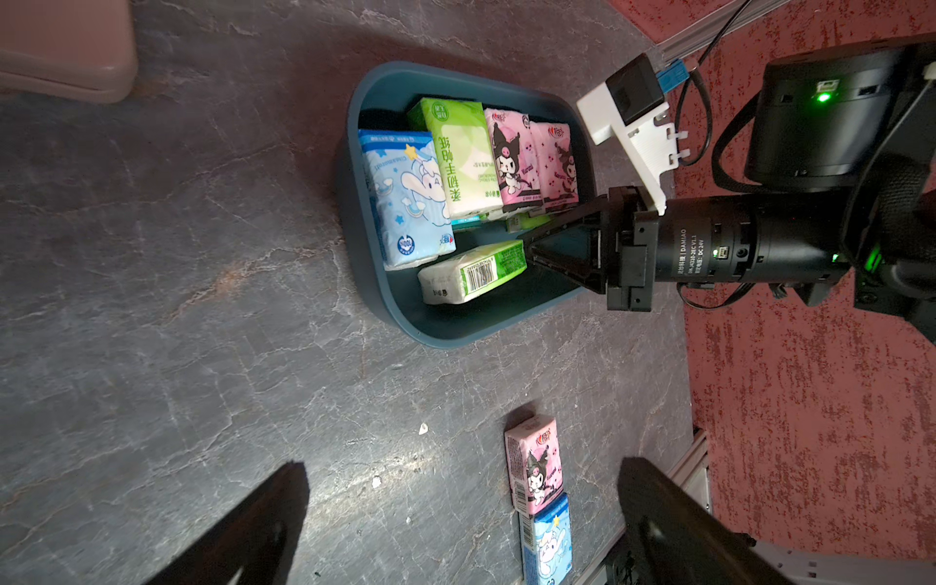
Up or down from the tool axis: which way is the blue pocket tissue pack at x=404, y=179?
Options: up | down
up
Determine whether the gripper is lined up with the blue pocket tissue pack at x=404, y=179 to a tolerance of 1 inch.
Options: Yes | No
No
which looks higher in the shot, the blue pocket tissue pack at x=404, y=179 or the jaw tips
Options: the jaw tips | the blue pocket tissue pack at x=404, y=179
the blue pocket tissue pack at x=404, y=179
